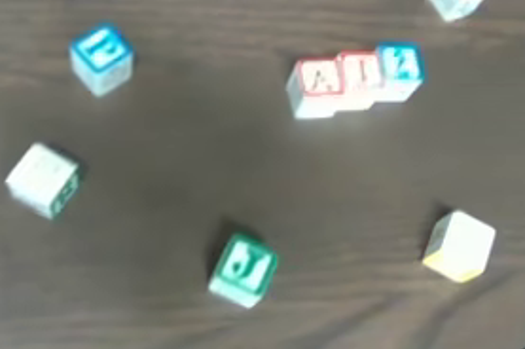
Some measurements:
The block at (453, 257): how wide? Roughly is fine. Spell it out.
Thirty-six millimetres.

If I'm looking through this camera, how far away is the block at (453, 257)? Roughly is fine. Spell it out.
Three hundred eighty-six millimetres.

